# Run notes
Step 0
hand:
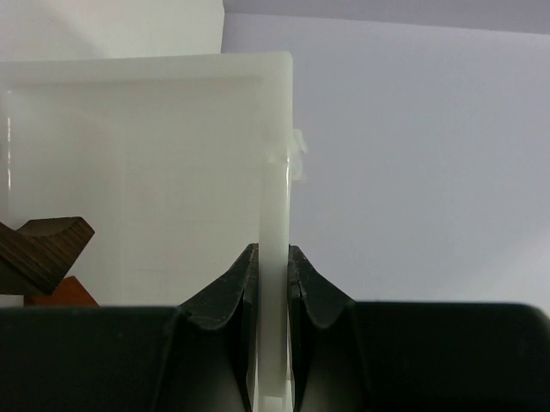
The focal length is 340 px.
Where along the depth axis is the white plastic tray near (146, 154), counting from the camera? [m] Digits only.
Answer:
0.164
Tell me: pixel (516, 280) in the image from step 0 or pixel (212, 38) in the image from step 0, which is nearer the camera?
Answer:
pixel (212, 38) in the image from step 0
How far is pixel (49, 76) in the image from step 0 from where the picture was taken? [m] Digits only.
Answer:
0.132
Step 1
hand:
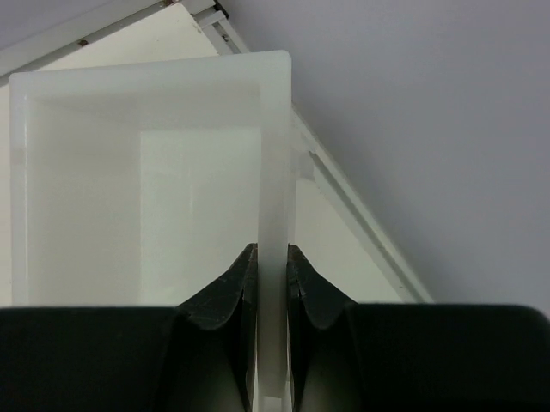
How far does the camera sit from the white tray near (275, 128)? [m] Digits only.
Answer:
0.116
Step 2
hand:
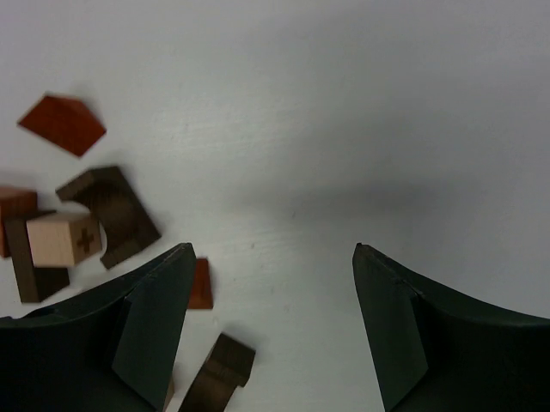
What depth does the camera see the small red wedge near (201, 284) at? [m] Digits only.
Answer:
0.227
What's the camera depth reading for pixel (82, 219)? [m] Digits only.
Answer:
0.222
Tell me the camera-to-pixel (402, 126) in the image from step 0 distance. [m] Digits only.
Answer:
0.620
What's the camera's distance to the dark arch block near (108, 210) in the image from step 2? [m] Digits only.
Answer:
0.222
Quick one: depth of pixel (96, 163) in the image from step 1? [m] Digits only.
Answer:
0.163
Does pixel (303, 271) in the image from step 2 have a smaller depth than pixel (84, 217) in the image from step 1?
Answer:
no
